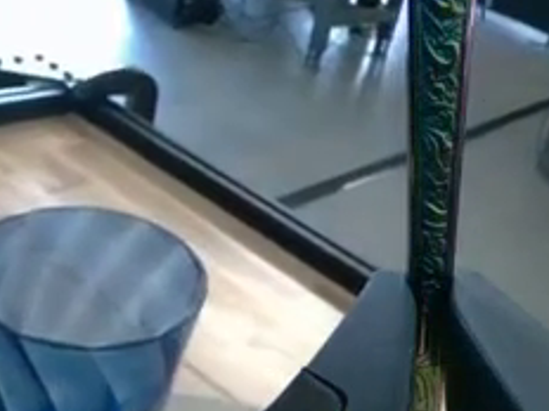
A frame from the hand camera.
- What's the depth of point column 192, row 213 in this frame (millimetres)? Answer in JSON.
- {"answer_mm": 573}
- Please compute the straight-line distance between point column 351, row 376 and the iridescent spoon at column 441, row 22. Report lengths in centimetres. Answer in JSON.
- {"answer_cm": 4.1}
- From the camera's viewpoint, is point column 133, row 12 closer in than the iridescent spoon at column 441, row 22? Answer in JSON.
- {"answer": false}
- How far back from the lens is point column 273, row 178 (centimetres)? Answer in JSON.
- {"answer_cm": 248.7}
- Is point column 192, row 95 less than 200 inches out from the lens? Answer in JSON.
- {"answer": true}
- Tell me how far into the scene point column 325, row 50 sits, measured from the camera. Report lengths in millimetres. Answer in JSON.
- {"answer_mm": 3720}
